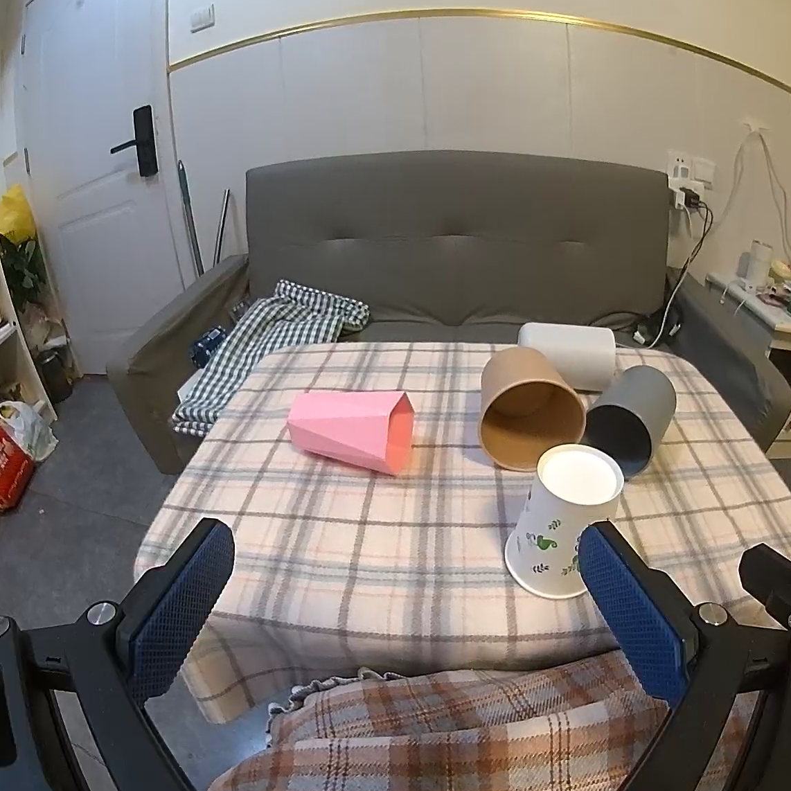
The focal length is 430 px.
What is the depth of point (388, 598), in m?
0.252
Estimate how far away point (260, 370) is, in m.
0.509
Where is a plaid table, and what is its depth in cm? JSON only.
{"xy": [352, 553], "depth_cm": 28.5}
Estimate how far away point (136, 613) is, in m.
0.064
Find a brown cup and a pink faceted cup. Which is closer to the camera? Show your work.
Brown cup: pixel (528, 411), depth: about 40.4 cm
Pink faceted cup: pixel (352, 431), depth: about 32.9 cm
Comparison: 32.9 < 40.4
Closer to the camera: pink faceted cup
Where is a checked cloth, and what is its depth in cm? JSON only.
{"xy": [276, 331], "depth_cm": 93.3}
